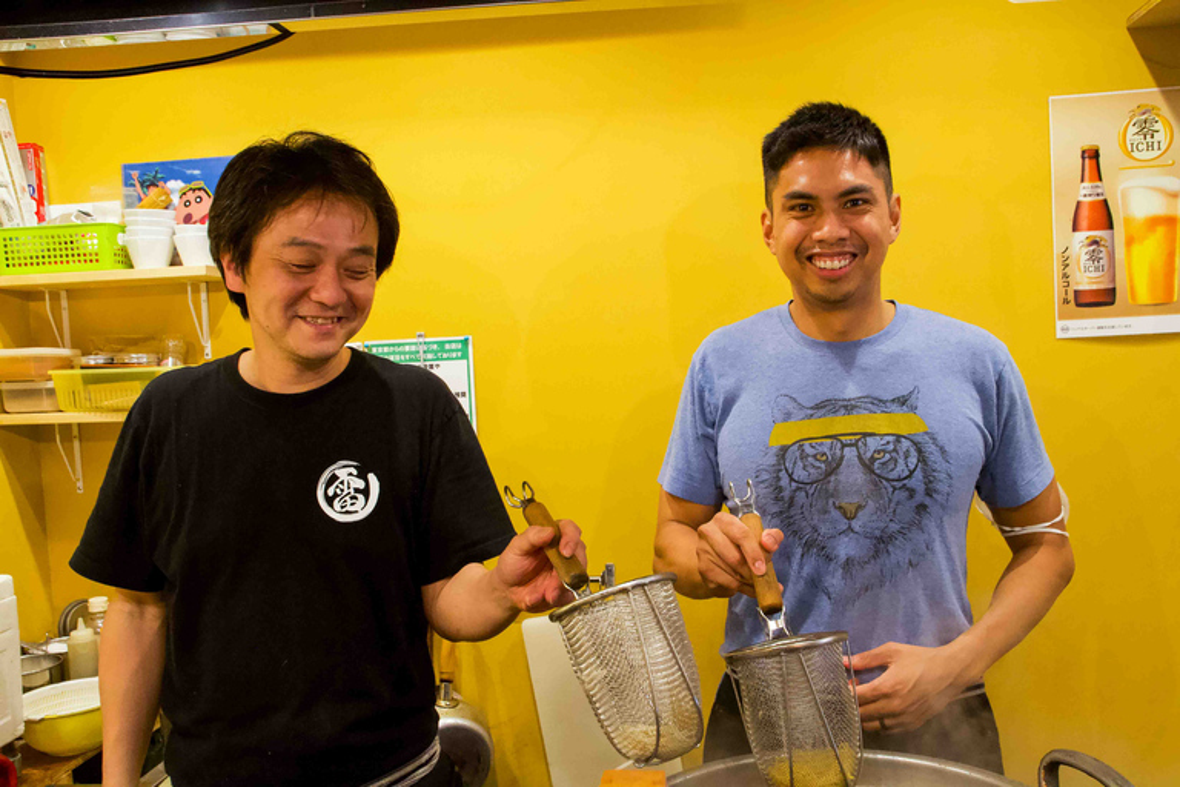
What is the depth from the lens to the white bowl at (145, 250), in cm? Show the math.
Opposite edges: (124, 244), (173, 244)
Physical size parallel to the image plane ~ 13.7 cm
Size in pixels = 173 - 124 = 49 px
Focal length ~ 800 px
Depth = focal length * physical size / size in pixels = 800 * 13.7 / 49 = 223.7 cm
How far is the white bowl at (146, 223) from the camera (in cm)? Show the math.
Opposite edges: (124, 222), (174, 226)
Physical size parallel to the image plane ~ 13.7 cm
Size in pixels = sqrt((174 - 124)**2 + (226 - 222)**2) = 50 px
Depth = focal length * physical size / size in pixels = 800 * 13.7 / 50 = 219.2 cm
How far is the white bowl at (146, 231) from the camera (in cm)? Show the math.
Opposite edges: (125, 231), (173, 231)
Physical size parallel to the image plane ~ 13.5 cm
Size in pixels = 173 - 125 = 48 px
Depth = focal length * physical size / size in pixels = 800 * 13.5 / 48 = 225.0 cm
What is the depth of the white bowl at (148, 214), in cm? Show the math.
Opposite edges: (122, 214), (175, 216)
Physical size parallel to the image plane ~ 14.4 cm
Size in pixels = sqrt((175 - 122)**2 + (216 - 214)**2) = 53 px
Depth = focal length * physical size / size in pixels = 800 * 14.4 / 53 = 217.4 cm
